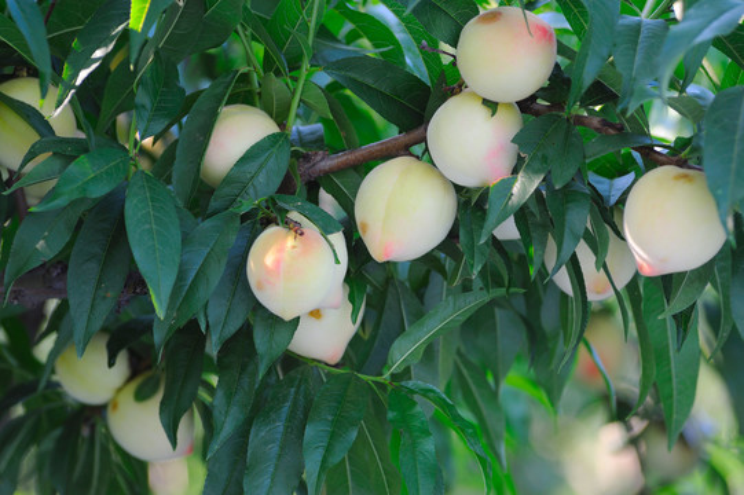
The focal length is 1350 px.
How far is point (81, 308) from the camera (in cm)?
90.8
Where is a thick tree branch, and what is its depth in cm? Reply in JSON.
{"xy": [420, 136], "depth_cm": 97.5}
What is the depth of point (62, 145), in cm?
90.2
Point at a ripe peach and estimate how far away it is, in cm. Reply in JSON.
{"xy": [671, 222], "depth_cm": 85.3}
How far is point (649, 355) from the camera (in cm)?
105.2
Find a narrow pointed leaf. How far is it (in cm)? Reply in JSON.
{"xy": [153, 235], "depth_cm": 84.4}
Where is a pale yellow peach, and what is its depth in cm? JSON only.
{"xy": [405, 209], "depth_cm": 92.8}
